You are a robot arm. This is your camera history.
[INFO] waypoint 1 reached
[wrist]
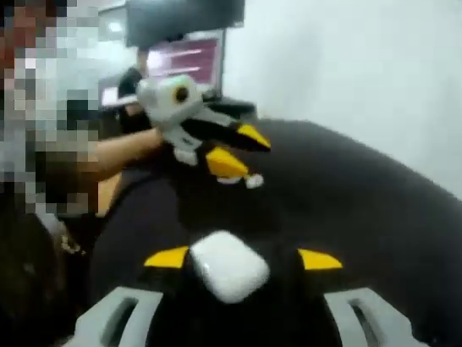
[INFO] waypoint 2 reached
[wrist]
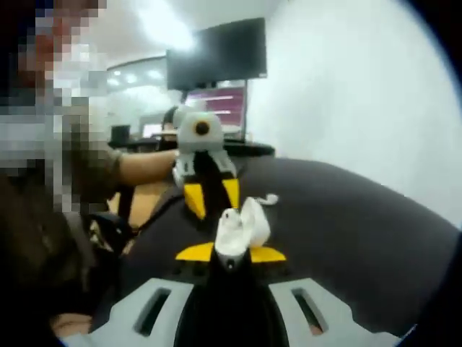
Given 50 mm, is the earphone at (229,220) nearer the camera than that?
no

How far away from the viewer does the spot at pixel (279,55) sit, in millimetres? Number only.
1044

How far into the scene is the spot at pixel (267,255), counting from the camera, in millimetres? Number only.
84

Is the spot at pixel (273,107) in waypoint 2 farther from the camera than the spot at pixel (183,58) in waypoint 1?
yes

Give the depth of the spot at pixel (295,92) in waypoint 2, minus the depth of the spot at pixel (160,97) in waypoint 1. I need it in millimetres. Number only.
741

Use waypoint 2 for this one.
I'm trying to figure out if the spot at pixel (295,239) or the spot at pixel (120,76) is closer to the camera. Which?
spot at pixel (295,239)

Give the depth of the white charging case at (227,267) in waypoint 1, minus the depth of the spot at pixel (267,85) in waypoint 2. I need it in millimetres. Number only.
-1286

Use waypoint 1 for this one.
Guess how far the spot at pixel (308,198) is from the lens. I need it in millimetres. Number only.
214

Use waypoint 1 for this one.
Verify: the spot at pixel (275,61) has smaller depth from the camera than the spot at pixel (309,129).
no

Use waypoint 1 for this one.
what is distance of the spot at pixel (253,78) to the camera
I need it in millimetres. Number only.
1309

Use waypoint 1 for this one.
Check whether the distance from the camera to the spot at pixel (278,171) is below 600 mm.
yes

